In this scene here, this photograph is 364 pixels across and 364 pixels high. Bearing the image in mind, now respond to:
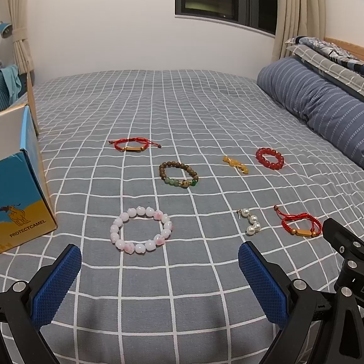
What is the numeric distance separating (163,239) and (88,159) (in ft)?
0.720

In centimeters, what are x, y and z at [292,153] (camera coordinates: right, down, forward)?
(28.6, -7.6, 43.7)

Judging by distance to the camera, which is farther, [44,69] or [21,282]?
[44,69]

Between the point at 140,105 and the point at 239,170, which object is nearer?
the point at 239,170

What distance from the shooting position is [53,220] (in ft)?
0.645

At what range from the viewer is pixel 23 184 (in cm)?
14.7

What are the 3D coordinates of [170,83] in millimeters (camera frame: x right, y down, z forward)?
(-48, -511, 913)

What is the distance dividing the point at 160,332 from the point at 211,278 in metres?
0.076

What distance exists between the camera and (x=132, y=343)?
0.393 feet

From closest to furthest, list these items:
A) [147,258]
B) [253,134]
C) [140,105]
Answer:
[147,258], [253,134], [140,105]

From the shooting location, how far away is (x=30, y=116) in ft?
0.868

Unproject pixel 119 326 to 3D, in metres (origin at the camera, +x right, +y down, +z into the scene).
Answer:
(-0.052, 0.128, 0.131)

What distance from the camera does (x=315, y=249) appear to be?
0.694 feet

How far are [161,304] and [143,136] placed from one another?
35.3 cm

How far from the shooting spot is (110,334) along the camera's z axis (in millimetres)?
122

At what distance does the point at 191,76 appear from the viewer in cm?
97.6

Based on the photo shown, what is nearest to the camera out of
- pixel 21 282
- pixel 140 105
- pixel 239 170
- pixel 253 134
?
pixel 21 282

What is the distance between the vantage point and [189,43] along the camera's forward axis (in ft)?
3.267

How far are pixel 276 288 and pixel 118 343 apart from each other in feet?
0.466

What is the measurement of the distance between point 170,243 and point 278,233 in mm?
145

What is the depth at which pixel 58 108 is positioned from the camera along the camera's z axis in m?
0.631

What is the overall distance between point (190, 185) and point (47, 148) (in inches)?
13.00

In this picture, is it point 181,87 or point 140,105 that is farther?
point 181,87
